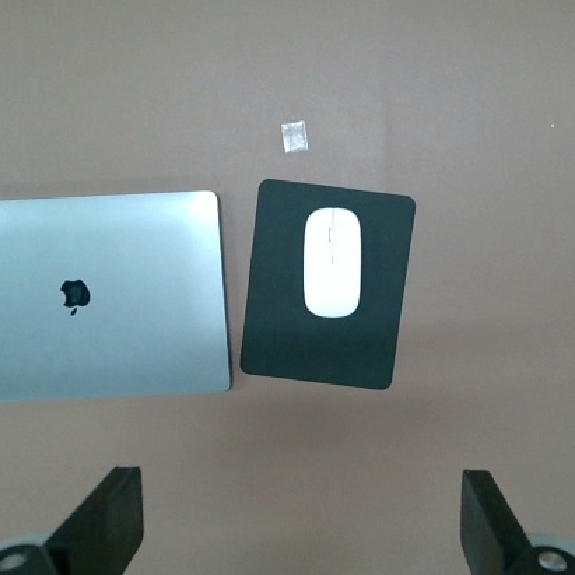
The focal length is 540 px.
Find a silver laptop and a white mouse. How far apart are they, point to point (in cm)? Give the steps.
Silver laptop: at (76, 295), depth ≈ 56.1 cm
White mouse: at (330, 258), depth ≈ 56.6 cm
Difference in the image plane ≈ 26.7 cm
Depth difference = 56.6 − 56.1 = 0.5 cm
Total distance = √(difference in the image plane² + depth difference²) = √(26.7² + 0.5²) = 26.7 cm
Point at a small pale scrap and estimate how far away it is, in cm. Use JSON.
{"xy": [294, 132], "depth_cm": 55.3}
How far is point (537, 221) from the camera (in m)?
0.562
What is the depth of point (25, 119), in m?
0.551
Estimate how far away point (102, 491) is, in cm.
13.5
